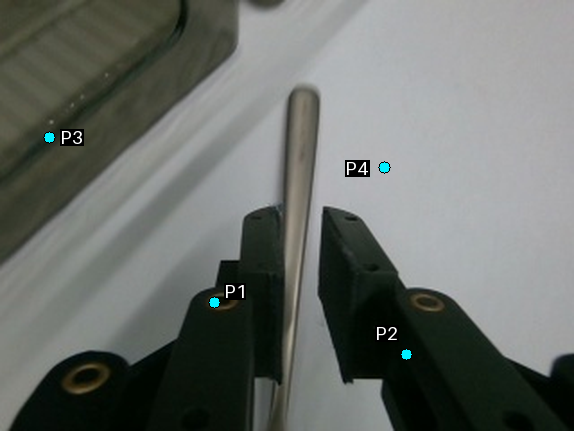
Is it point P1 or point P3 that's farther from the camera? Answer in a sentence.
Comparing point P1 with point P3, the object at greater depth is point P3.
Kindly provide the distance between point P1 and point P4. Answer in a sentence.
From point P1 to point P4 it is 10.6cm.
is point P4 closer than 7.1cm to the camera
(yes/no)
no
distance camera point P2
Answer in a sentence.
Judging by eye, point P2 is 6.6cm from the camera.
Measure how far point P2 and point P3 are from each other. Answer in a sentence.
Between point P2 and point P3, the distance is 11.4cm.
